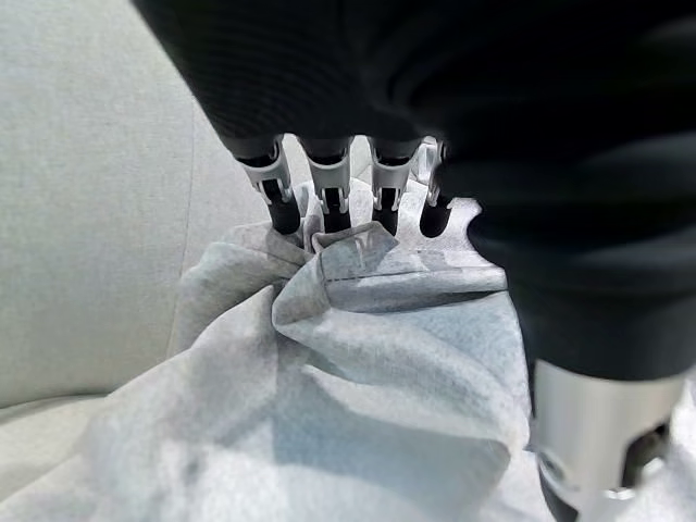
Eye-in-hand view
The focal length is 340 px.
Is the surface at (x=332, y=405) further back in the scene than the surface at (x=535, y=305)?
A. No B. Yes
B

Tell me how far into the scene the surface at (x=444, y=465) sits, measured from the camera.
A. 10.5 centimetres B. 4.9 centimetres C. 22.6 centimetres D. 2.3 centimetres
A

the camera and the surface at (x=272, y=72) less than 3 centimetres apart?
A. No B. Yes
A

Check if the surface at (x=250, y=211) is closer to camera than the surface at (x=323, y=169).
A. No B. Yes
A

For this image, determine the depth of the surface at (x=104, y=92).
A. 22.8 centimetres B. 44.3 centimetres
A

